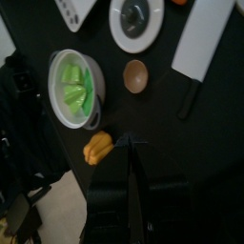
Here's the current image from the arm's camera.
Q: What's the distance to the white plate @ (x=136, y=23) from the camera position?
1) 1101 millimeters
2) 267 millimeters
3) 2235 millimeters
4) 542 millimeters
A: 2
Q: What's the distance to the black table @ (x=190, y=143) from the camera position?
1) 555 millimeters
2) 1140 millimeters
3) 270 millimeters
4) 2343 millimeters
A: 3
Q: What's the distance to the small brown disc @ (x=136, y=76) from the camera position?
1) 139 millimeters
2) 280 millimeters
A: 2
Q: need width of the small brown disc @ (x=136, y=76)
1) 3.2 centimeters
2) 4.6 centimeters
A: 2
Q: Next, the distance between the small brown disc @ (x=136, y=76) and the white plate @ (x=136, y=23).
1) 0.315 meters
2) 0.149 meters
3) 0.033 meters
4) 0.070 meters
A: 4
